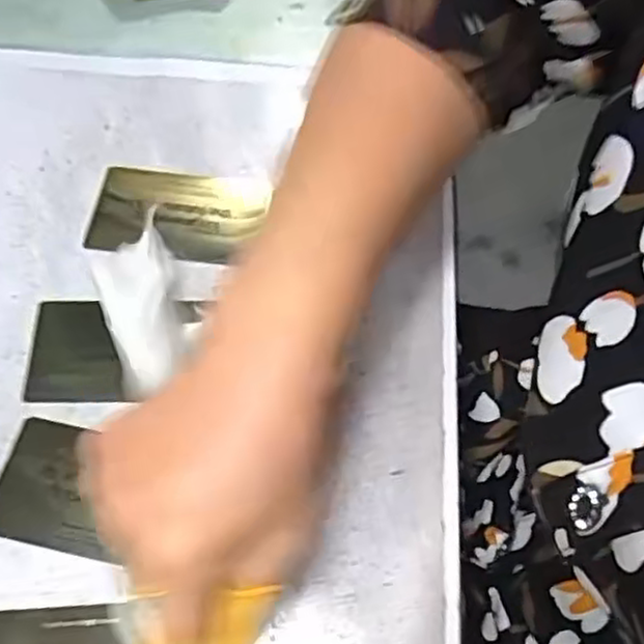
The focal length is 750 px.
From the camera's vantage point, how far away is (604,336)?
208 millimetres

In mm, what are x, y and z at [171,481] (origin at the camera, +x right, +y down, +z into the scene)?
(-47, 51, 233)

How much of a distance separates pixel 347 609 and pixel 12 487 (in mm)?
148

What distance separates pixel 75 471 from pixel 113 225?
5.29 inches

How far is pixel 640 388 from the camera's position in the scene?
193 millimetres

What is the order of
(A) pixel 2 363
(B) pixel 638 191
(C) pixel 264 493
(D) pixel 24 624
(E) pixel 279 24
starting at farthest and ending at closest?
(E) pixel 279 24
(A) pixel 2 363
(D) pixel 24 624
(C) pixel 264 493
(B) pixel 638 191

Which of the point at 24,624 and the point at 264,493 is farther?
the point at 24,624

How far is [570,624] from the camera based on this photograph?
0.309 metres

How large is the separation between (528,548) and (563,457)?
0.454 feet

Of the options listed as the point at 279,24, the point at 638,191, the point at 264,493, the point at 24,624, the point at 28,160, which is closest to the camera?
the point at 638,191

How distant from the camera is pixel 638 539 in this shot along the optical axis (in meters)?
0.182

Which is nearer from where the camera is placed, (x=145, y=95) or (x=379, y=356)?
(x=379, y=356)

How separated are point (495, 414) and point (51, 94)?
31.7cm

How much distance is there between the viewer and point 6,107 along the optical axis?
42.7 cm

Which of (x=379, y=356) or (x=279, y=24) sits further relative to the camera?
(x=279, y=24)

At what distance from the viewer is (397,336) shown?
0.347 m

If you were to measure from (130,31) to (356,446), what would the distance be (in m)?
0.297

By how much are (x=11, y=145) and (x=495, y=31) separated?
25.6 cm

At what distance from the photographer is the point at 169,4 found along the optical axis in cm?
47.8

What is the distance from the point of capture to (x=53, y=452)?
315 millimetres

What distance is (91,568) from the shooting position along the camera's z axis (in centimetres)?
28.8

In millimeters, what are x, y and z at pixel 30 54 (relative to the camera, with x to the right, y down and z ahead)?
(-166, -149, 453)

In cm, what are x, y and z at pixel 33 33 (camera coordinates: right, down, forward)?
(-16.9, -16.5, 46.6)
